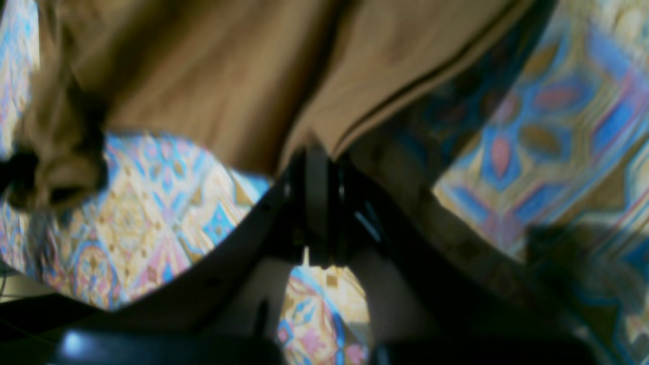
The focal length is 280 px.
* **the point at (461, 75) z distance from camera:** 0.122 meters.
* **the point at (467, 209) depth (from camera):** 0.131 meters.
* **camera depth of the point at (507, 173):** 0.124 meters.
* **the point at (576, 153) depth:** 0.113 meters.
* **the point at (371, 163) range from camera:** 0.141 meters.
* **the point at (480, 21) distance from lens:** 0.115 meters.
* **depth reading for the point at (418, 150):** 0.135 meters.
